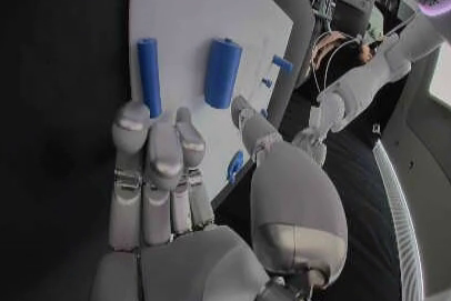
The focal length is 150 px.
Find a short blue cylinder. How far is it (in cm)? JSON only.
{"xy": [223, 61], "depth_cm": 13.7}
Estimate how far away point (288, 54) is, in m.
0.39
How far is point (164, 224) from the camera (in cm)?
8.1
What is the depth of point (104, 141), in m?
0.10
